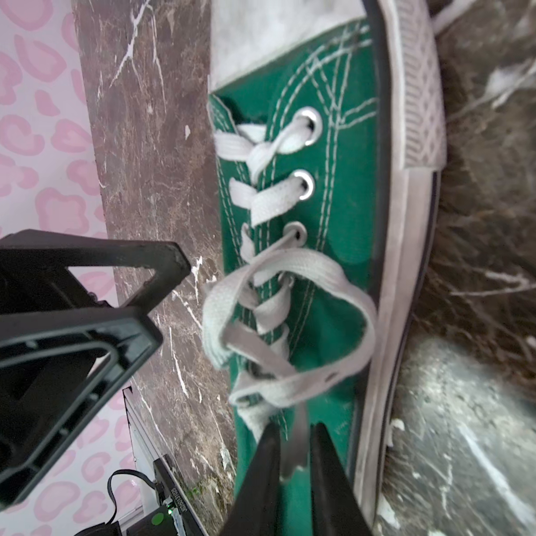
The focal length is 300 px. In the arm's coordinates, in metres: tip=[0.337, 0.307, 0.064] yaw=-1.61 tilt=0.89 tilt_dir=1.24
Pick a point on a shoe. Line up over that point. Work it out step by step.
Shoe: at (326, 106)
Spot straight below the gripper: (339, 407)
Offset right in the picture ≈ -0.006 m
Offset up in the picture ≈ 0.094 m
Picture right, in the arm's axes = (cos(yaw), sin(yaw)) = (cos(-1.61), sin(-1.61)) = (-0.039, -0.999)
Picture up, in the arm's axes = (-sin(yaw), cos(yaw)) = (0.999, -0.039)
Move = offset right × picture right + offset up × picture up = -0.006 × (-0.039, -0.999) + 0.094 × (0.999, -0.039) = (0.094, 0.002) m
New position = tip + move = (0.337, 0.307) + (0.094, 0.002) = (0.431, 0.309) m
Length of the move = √(0.094² + 0.002²) = 0.094 m
Lined up before the move (within 0.02 m)? 0.094 ≥ 0.02, so no
